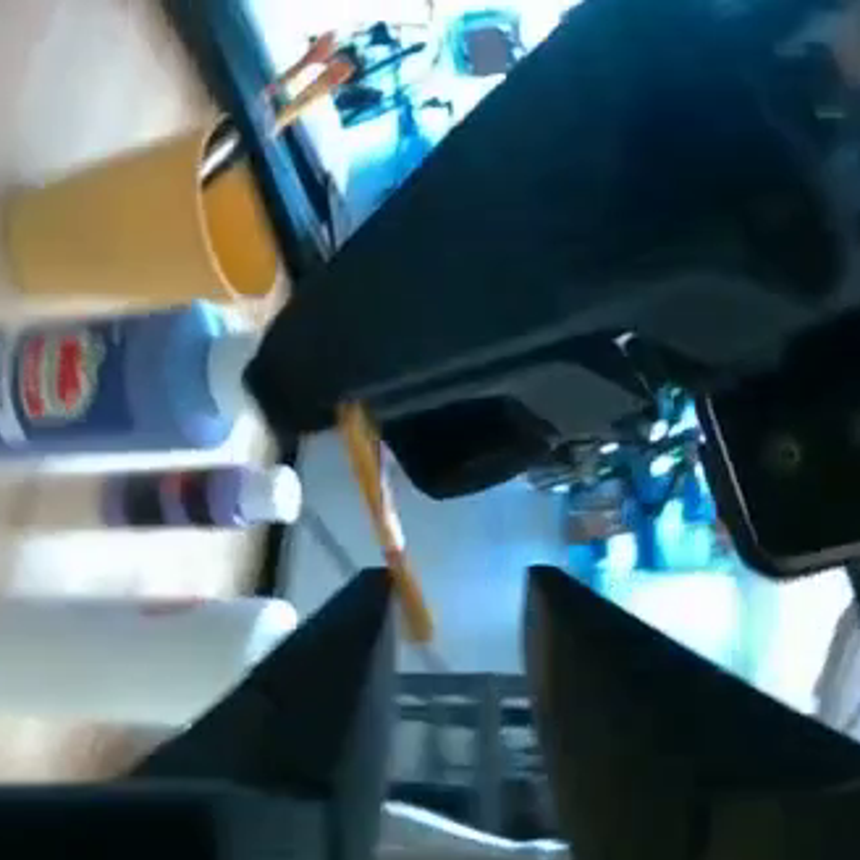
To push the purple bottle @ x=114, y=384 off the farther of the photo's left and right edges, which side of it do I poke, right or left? Left
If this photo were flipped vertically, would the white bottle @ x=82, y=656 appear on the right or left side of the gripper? Left
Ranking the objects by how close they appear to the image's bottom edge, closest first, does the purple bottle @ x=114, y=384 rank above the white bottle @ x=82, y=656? No
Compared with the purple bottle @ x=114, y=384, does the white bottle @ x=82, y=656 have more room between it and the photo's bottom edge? No
